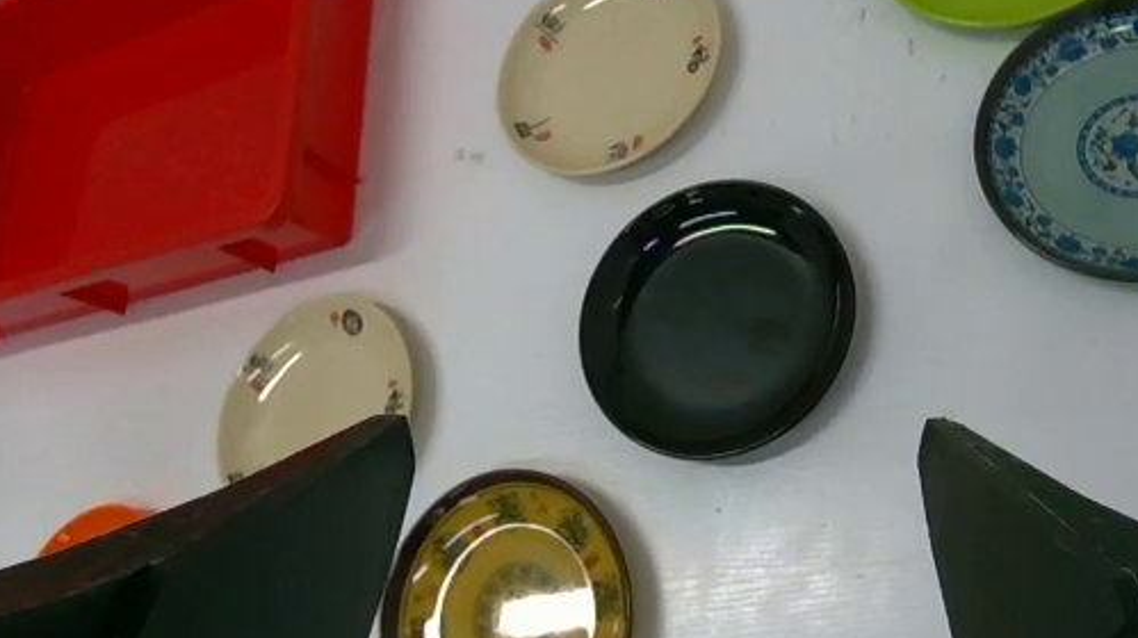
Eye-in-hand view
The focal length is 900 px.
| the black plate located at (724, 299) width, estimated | 14.6 cm. |
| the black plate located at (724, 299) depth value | 47.1 cm. |
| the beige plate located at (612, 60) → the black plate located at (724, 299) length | 18.7 cm. |
